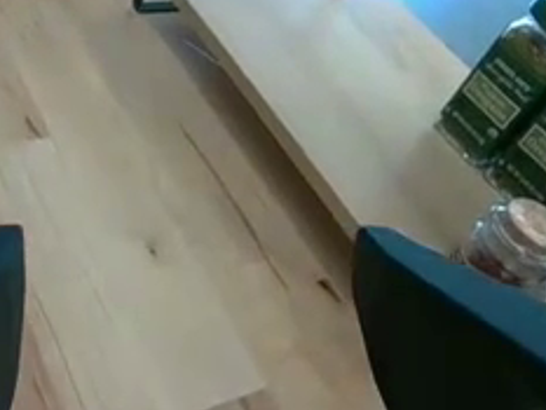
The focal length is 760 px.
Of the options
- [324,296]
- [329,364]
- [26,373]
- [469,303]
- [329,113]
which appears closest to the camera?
[469,303]

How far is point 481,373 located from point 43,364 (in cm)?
29.5

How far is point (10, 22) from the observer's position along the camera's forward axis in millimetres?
487

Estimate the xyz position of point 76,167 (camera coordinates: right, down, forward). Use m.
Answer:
(-0.114, -0.021, 0.427)

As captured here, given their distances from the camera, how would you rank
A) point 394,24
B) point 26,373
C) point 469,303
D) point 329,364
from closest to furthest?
point 469,303, point 26,373, point 329,364, point 394,24

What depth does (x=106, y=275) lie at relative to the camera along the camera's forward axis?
38.9cm

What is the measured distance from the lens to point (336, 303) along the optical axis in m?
0.445

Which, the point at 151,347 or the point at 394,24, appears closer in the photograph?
the point at 151,347

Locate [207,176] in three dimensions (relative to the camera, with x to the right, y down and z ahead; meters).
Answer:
(-0.041, -0.017, 0.469)

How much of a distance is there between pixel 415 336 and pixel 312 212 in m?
0.394

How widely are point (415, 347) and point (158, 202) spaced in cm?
35.3

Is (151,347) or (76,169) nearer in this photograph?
(151,347)

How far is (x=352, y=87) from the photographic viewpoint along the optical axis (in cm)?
51.3

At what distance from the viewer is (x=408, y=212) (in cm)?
45.1

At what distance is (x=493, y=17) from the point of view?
9.127 feet

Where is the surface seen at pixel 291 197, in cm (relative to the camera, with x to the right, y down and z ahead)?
(1.0, -0.5, 48.7)

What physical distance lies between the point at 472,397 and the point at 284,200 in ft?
1.312

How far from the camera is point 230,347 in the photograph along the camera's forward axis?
0.394 meters

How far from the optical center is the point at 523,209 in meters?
0.392

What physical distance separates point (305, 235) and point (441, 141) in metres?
0.112

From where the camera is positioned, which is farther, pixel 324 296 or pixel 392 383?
pixel 324 296

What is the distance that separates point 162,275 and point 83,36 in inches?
7.90

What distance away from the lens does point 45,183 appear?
410mm
